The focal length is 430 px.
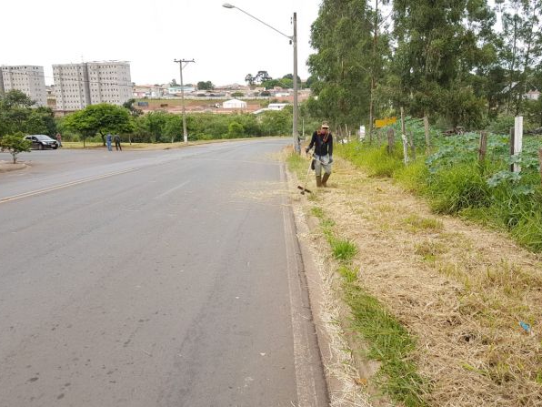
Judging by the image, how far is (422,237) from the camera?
5.93m

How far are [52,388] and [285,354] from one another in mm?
1645

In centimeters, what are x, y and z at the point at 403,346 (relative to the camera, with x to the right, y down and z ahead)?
(96, 104, 315)

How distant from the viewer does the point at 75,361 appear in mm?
3204

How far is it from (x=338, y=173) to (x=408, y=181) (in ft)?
15.1

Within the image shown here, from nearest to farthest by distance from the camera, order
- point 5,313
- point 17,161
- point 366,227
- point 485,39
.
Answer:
point 5,313 → point 366,227 → point 17,161 → point 485,39

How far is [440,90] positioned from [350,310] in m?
19.8

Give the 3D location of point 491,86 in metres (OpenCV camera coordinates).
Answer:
(20.12, -10.62, 39.47)

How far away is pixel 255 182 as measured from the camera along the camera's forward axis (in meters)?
13.3

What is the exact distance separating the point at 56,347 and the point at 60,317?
0.56 meters

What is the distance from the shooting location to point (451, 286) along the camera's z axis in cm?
415

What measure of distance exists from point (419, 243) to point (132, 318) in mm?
3606

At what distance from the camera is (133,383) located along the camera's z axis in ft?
9.68

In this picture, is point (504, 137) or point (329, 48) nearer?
point (504, 137)

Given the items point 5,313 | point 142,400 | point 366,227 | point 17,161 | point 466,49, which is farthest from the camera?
point 17,161

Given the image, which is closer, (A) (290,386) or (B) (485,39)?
(A) (290,386)

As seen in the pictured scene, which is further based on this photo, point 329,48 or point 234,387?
point 329,48

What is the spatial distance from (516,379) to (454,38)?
2081cm

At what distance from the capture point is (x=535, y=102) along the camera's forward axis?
42049 millimetres

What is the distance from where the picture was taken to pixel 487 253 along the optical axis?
5.09 meters

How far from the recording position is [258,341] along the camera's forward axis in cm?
353

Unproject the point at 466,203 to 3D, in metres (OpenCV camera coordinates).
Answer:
(3.24, 0.00, 7.17)

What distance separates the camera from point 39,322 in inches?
149
